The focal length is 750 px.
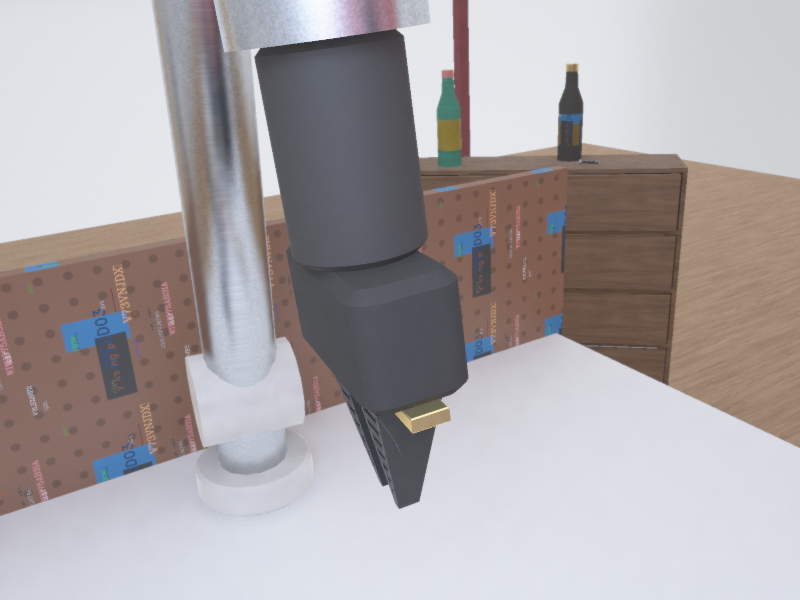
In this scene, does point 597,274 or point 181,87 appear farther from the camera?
point 597,274

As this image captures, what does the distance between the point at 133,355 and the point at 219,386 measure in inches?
5.63

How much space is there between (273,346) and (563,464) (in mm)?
343

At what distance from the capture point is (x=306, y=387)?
3.068 feet

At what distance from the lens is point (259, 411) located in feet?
2.418

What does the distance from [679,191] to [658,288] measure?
0.798 feet

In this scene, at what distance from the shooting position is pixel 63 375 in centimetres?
77.5

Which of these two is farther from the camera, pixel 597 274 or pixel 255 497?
pixel 597 274

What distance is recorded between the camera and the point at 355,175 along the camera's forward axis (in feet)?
0.831

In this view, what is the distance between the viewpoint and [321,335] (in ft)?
0.968

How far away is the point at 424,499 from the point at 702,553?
0.268 metres

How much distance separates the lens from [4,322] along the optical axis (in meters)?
0.730

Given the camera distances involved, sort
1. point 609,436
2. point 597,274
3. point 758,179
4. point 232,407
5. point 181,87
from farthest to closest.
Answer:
point 758,179, point 597,274, point 609,436, point 232,407, point 181,87

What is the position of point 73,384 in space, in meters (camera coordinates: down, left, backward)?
(0.089, 0.343, -0.783)

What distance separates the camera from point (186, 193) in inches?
25.14

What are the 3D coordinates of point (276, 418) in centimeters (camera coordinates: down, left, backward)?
(11.9, 12.4, -75.0)

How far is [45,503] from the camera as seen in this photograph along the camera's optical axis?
800 mm

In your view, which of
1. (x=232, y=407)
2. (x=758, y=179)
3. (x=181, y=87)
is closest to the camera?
(x=181, y=87)

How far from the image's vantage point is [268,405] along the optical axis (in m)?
0.738

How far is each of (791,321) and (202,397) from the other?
2.577 meters

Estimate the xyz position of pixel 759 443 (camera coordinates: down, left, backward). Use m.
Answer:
(0.161, -0.404, -0.839)

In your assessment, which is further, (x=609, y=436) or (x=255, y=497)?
(x=609, y=436)

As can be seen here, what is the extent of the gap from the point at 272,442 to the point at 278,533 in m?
0.091
